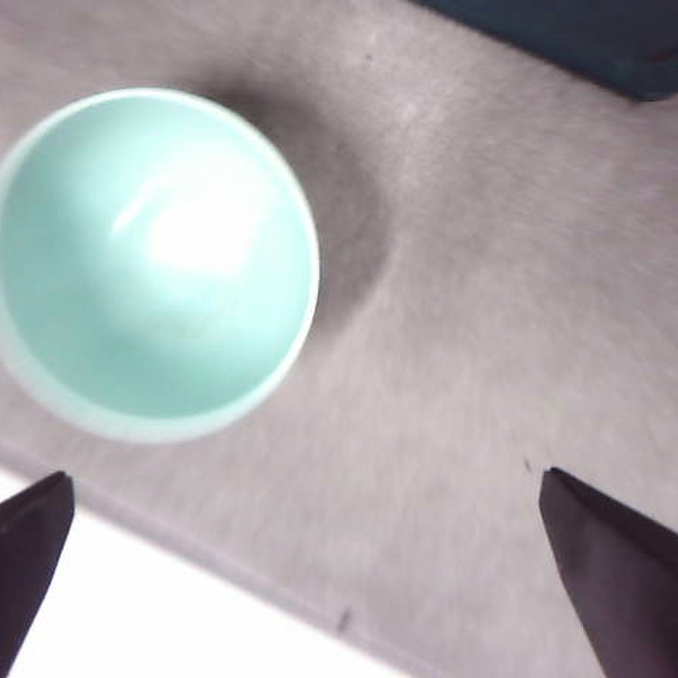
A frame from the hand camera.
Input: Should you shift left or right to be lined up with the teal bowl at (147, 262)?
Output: Left
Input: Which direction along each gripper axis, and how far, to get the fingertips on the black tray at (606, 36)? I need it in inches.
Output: 4.4 inches right / 3.6 inches up / 6.3 inches forward
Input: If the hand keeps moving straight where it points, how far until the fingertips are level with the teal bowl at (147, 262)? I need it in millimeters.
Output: Approx. 165 millimeters
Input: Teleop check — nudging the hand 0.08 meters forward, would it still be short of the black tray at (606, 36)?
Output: Yes
